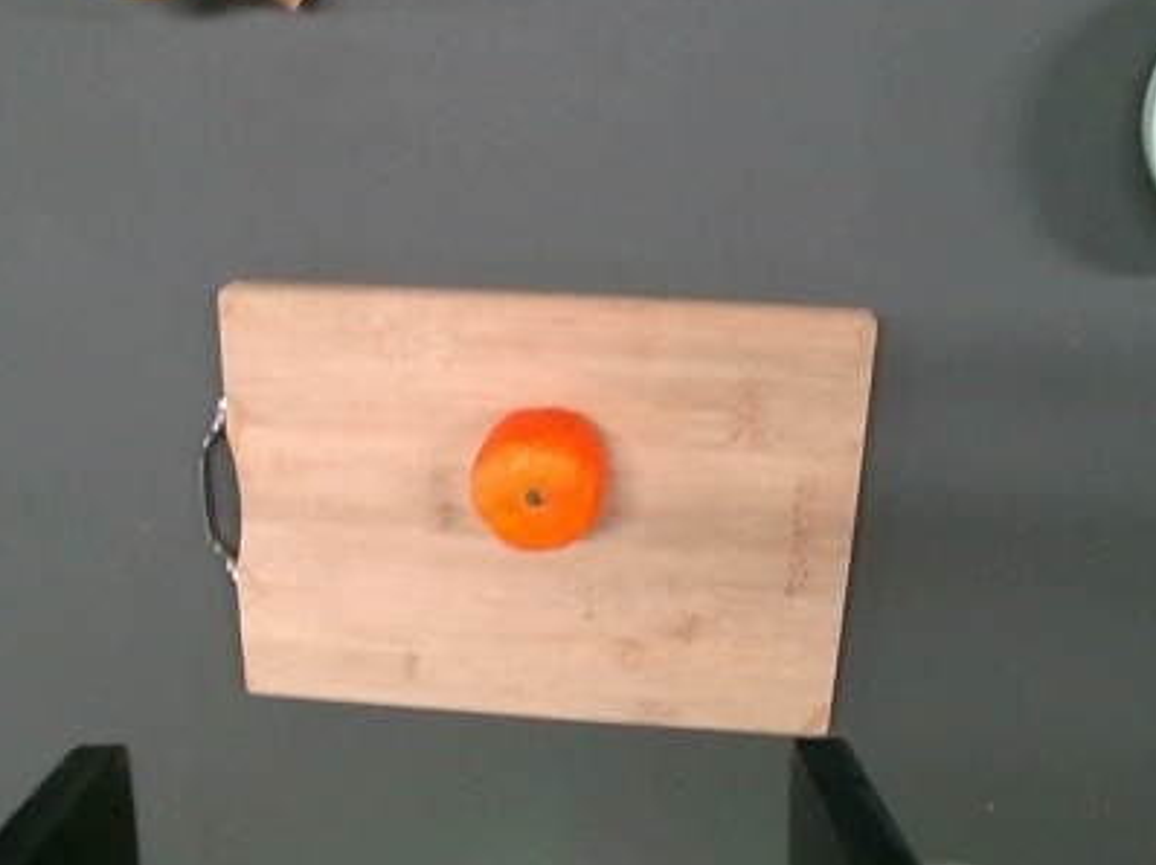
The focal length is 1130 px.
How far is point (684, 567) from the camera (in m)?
0.59
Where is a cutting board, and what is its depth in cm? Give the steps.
Location: (692, 611)
Endpoints: (240, 490), (852, 523)
Span in the image = sqrt((852 - 240)^2 + (523 - 490)^2) = 613 px
Physical span: about 32.4 cm
Distance from the camera = focal length * physical span / span in the image = 1130 * 32.4 / 613 = 59.7 cm
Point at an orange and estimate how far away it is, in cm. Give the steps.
Location: (538, 471)
Endpoints: (540, 407), (540, 547)
Span in the image = 547 - 407 = 140 px
Physical span: about 6.8 cm
Distance from the camera = focal length * physical span / span in the image = 1130 * 6.8 / 140 = 54.9 cm
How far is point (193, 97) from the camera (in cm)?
56.0
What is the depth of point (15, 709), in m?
0.68
